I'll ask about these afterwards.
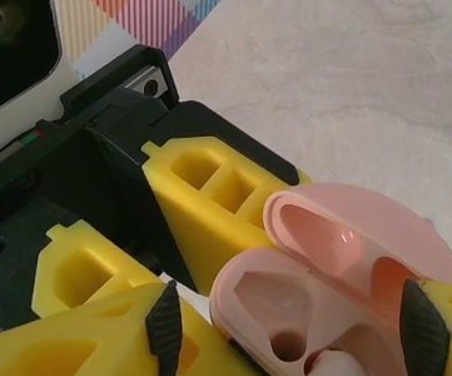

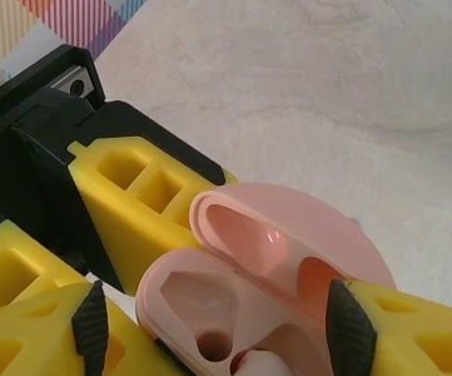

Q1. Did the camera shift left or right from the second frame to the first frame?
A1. left

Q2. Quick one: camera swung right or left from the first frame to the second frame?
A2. right

